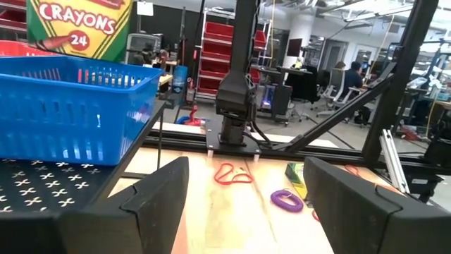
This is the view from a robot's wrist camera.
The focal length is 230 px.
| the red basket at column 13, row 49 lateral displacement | 12.1 inches to the left. |
